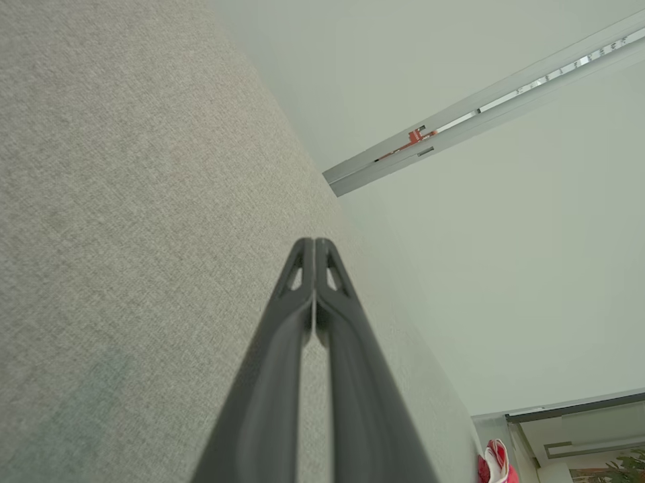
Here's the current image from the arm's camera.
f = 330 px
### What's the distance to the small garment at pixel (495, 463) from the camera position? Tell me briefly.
About 58.9cm.

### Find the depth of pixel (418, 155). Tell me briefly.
About 72.4cm.

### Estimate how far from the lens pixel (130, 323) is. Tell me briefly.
14.8cm from the camera.

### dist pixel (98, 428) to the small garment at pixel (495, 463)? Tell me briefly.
Close to 68.7cm.

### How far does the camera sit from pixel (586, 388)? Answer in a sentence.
I'd say 102.8cm.

